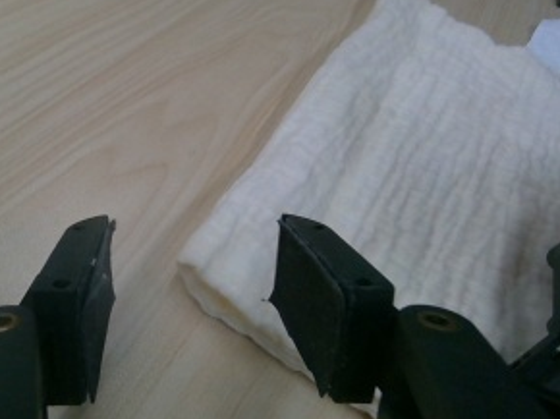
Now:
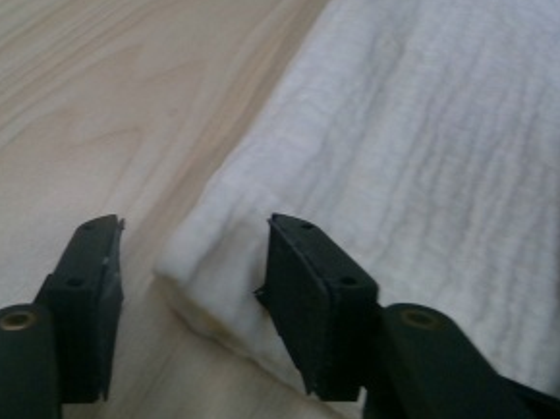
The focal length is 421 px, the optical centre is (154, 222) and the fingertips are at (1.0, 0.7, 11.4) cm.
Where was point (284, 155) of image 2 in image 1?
[279, 182]
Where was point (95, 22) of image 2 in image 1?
[133, 81]
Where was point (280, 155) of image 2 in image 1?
[276, 182]
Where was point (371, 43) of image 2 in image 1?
[351, 101]
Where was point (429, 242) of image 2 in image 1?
[394, 256]
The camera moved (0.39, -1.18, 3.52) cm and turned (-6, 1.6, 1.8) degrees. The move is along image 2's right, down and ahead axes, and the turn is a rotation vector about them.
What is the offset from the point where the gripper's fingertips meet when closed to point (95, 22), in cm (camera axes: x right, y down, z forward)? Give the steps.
Same point in image 1: (133, 81)
Lens distortion: small
With the camera's turn undone = (133, 81) rotated by (6, -1.6, -1.8) degrees = (115, 31)
Shift in x = 115 - 95 = 20 px
Pixels from centre = 115 - 154 = -39 px
Depth = (focal length * move right - pixels from centre * move ahead) / shift = (421 * 0.39 - (-39) * 3.52) / 20 = (164.19 - (-137.28)) / 20 = 301.47 / 20 = 15.1 cm
Right of the camera = (x - centre x) * depth / focal length = (95 - 154) * 15.1 / 421 = -2.1 cm
Down from the camera = (y - centre y) * depth / focal length = (22 - 222) * 15.1 / 421 = -7.2 cm
From the fingertips = (right, down, depth) - fingertips = (-2.1, -7.2, 15.1) - (1.0, 0.7, 11.4) = (-3.1, -7.9, 3.7) cm
Would the fingertips close on that exact spot? no
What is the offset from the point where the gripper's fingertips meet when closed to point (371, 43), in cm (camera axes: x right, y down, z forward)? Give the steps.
Same point in image 1: (351, 101)
Lens distortion: small
With the camera's turn undone = (351, 101) rotated by (6, -1.6, -1.8) degrees = (339, 47)
Shift in x = 339 - 371 = -32 px
Pixels from centre = 339 - 154 = 185 px
Depth = (focal length * move right - pixels from centre * move ahead) / shift = (421 * 0.39 - 185 * 3.52) / (-32) = (164.19 - 651.2) / (-32) = -487.01 / (-32) = 15.2 cm
Right of the camera = (x - centre x) * depth / focal length = (371 - 154) * 15.2 / 421 = 7.8 cm
Down from the camera = (y - centre y) * depth / focal length = (43 - 222) * 15.2 / 421 = -6.5 cm
From the fingertips = (right, down, depth) - fingertips = (7.8, -6.5, 15.2) - (1.0, 0.7, 11.4) = (6.8, -7.2, 3.8) cm
Would the fingertips close on that exact spot? no
